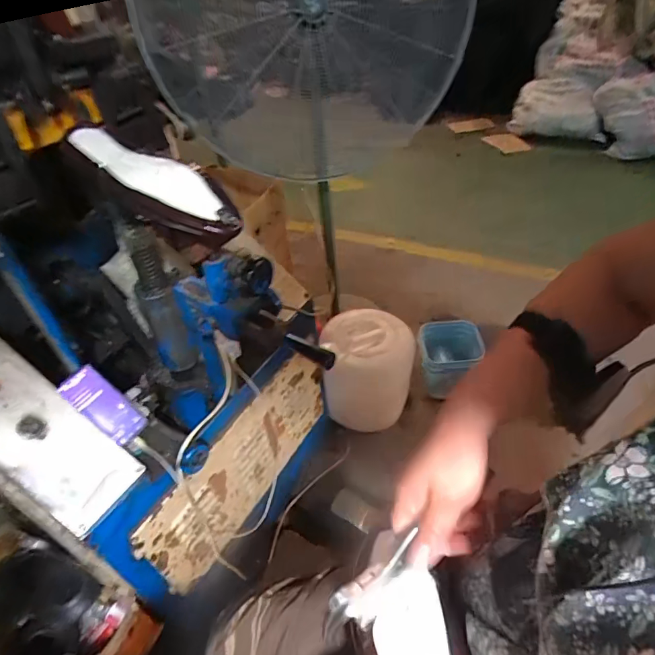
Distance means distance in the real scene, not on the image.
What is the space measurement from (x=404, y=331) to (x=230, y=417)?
29.04 inches

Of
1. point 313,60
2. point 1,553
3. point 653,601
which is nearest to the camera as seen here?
point 653,601

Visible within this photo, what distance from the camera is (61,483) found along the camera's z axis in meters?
0.67

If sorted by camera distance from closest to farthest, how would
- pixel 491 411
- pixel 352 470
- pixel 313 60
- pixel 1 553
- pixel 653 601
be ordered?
pixel 653 601 → pixel 491 411 → pixel 1 553 → pixel 313 60 → pixel 352 470

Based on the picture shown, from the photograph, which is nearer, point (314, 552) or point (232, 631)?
point (232, 631)

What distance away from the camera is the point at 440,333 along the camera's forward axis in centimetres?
158.8

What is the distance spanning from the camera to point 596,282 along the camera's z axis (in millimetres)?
385

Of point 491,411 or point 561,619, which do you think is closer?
point 561,619

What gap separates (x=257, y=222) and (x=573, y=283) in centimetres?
105.9

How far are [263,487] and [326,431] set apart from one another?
399mm

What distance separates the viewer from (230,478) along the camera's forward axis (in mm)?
943

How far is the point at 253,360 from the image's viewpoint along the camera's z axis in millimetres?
985

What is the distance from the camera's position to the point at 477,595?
0.36 metres

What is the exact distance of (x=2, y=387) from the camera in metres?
0.68

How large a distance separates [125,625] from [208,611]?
14.60 inches

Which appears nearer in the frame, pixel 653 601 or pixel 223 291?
pixel 653 601

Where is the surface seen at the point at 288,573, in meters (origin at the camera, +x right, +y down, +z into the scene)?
(-0.090, 0.563, 0.998)

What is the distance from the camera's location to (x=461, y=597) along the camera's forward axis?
38.7 centimetres

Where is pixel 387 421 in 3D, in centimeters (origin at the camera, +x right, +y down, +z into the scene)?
(20.4, 31.7, 147.4)

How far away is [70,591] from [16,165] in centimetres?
75.6

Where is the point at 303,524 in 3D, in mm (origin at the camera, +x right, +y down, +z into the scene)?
(-70, 577, 1278)

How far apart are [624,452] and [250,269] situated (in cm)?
46.7

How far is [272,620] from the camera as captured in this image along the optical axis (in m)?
0.48
